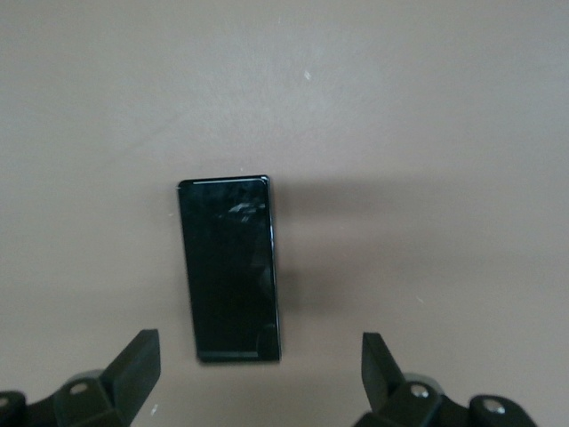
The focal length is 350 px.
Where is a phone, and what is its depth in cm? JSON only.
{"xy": [224, 211], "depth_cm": 25.8}
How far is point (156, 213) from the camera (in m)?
0.27
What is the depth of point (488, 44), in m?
0.25
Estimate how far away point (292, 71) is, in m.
0.25
